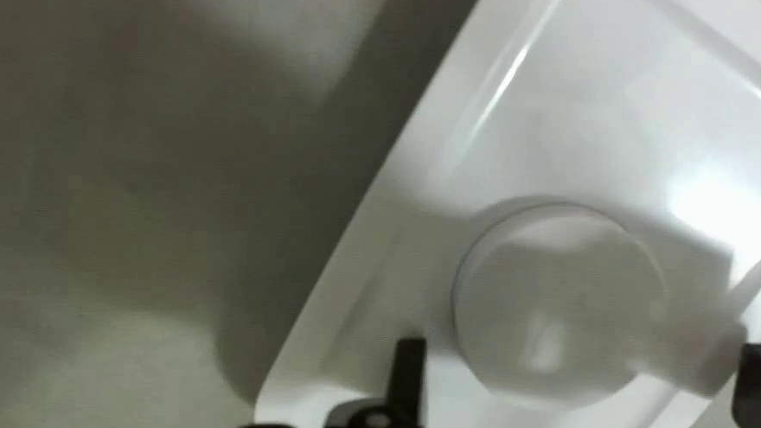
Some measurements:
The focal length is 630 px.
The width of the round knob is 53 mm.
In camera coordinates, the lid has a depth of 150 mm.
